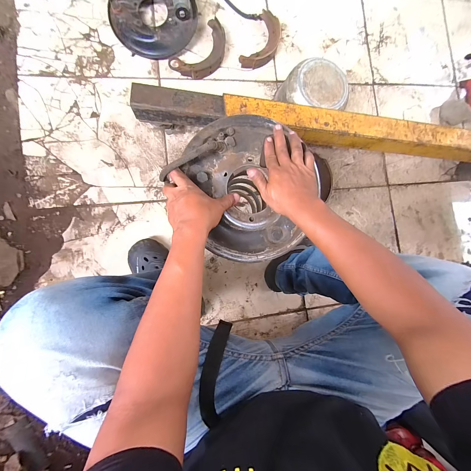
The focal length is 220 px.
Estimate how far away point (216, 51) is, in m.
0.70
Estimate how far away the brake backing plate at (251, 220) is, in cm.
39.7
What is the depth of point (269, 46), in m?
0.74
